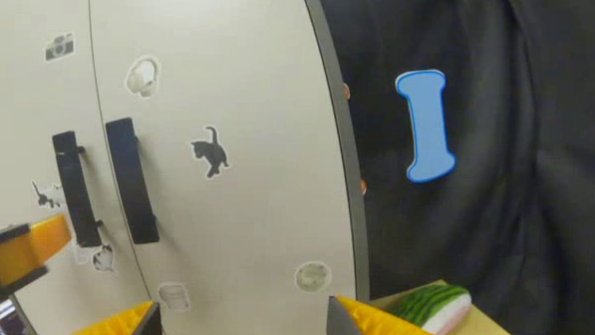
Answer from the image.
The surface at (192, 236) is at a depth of 33 cm.
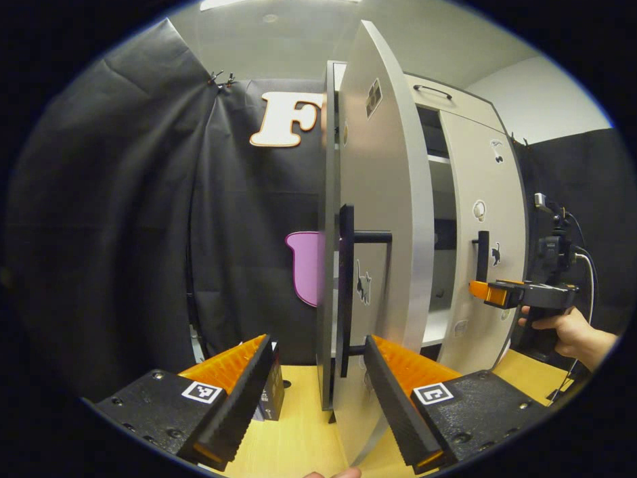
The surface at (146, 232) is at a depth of 43 cm.
